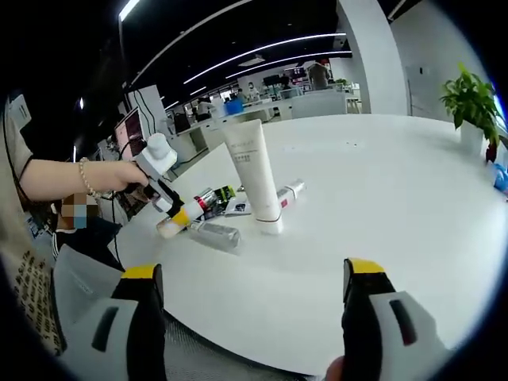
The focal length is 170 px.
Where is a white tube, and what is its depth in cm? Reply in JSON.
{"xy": [246, 143], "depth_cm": 20.7}
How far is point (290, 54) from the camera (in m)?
3.932
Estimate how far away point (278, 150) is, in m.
0.606
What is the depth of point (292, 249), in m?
0.240
